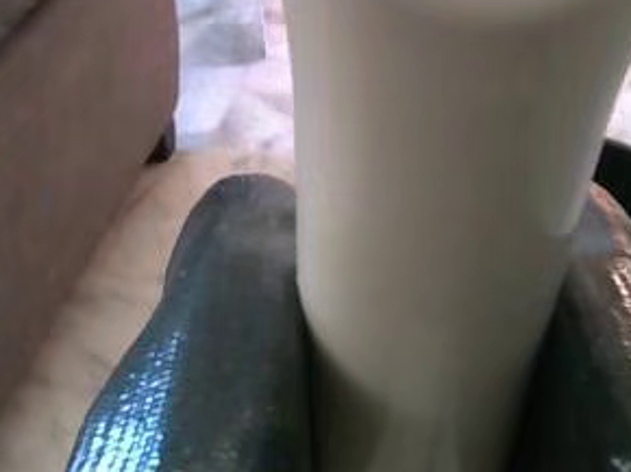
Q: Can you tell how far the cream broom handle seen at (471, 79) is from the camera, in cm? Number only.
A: 5.4
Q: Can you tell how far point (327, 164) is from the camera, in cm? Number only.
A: 6.2
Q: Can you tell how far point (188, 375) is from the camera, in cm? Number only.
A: 6.3
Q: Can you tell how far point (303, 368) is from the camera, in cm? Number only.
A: 6.9
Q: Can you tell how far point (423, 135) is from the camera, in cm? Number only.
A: 5.6
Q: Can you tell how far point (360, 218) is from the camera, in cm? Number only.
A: 6.2
